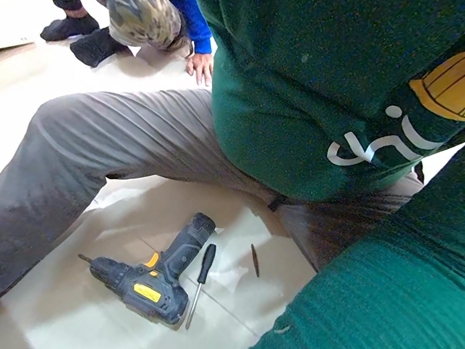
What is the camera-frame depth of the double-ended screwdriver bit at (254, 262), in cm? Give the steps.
Edge pixels: (251, 243), (258, 277)
True size across the line of sight: about 6.9 cm
Size in the image = sqrt((258 - 251)^2 + (277 - 243)^2) = 35 px
Focal length: about 220 px
Distance = focal length * true size / size in the image = 220 * 6.9 / 35 = 43.4 cm
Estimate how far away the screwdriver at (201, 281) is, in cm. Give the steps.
Edge pixels: (213, 243), (185, 328)
True size across the line of sight: about 16.5 cm
Size in the image = sqrt((213 - 185)^2 + (328 - 243)^2) = 89 px
Distance = focal length * true size / size in the image = 220 * 16.5 / 89 = 40.8 cm
